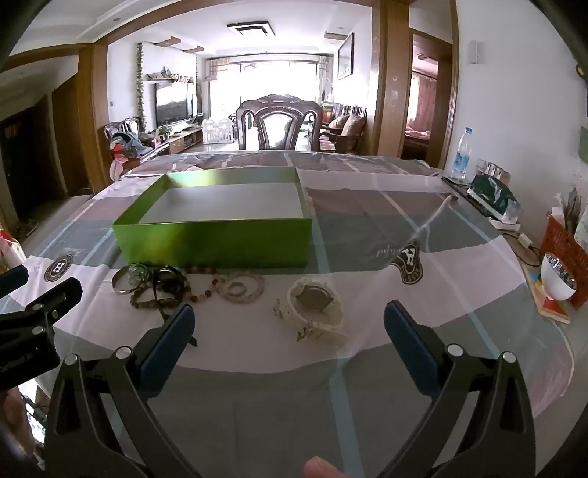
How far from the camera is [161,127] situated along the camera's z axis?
325.9cm

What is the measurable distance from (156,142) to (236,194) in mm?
3460

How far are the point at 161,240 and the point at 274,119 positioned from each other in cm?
98.8

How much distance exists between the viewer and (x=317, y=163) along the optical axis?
0.70m

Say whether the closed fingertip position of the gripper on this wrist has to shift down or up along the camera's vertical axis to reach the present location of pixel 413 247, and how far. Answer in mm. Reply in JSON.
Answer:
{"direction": "up", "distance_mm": 24}

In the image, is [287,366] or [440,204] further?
[440,204]

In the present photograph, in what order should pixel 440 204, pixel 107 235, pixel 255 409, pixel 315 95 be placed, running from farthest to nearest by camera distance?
pixel 315 95 → pixel 440 204 → pixel 107 235 → pixel 255 409

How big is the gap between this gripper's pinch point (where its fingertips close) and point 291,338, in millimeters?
104

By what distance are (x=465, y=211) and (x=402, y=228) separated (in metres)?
0.27

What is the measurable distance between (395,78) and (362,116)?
77.5 centimetres

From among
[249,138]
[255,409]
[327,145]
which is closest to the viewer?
[255,409]

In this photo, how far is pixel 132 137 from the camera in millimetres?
2318

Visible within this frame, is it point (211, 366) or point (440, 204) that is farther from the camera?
point (440, 204)

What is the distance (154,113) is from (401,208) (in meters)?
4.46

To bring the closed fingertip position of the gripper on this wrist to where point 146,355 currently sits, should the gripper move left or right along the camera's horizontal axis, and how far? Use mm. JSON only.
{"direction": "left", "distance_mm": 53}

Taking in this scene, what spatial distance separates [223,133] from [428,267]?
4907 millimetres

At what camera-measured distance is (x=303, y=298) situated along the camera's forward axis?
225mm

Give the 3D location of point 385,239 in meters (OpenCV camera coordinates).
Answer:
(0.160, 0.001, 0.359)

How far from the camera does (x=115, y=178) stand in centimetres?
233.9

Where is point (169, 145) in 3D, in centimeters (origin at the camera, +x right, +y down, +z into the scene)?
(-206.6, -159.6, 322.4)

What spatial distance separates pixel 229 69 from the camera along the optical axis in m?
4.40

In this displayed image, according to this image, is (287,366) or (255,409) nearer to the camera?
(255,409)

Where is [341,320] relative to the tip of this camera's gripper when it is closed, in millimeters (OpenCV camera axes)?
(50, 45, 84)

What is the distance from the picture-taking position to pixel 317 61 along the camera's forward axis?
436.3 centimetres

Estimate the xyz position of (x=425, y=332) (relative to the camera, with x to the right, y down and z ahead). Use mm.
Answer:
(54, 37, 73)

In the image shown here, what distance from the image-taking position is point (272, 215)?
1.162ft

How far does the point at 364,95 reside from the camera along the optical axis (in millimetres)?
2460
